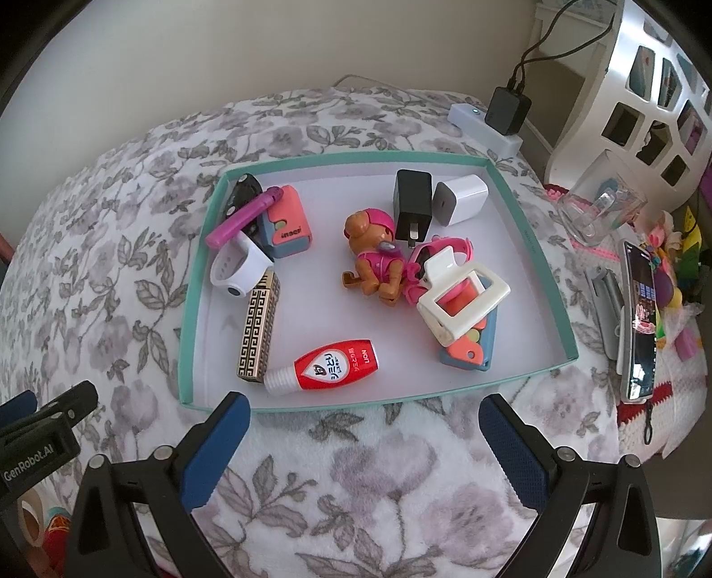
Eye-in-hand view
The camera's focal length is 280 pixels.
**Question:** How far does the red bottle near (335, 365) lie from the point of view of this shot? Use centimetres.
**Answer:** 16.8 centimetres

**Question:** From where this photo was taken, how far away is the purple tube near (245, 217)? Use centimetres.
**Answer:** 20.5 centimetres

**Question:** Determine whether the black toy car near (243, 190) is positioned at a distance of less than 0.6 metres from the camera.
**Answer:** Yes

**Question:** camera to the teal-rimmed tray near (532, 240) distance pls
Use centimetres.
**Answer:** 21.3 centimetres

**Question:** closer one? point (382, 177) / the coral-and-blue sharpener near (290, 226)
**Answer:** The coral-and-blue sharpener near (290, 226)

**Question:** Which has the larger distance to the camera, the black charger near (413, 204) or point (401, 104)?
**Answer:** Point (401, 104)

